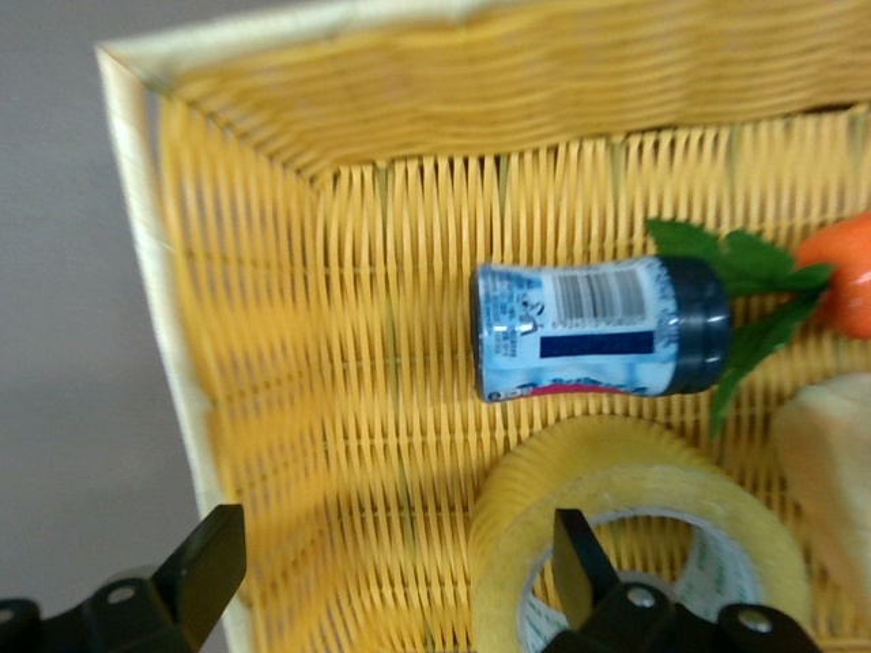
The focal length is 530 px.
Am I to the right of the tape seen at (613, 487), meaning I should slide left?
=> No
